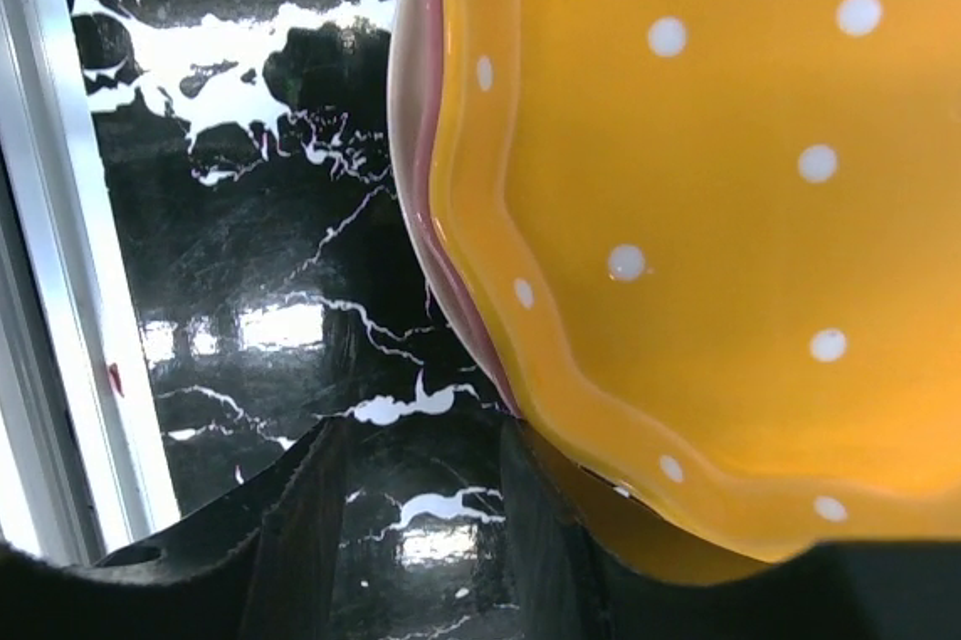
the aluminium rail located at (x=12, y=237) horizontal side vs hand	left
the aluminium rail located at (x=12, y=237) forward distance from tips along the gripper's pointing direction (inches)	2.5
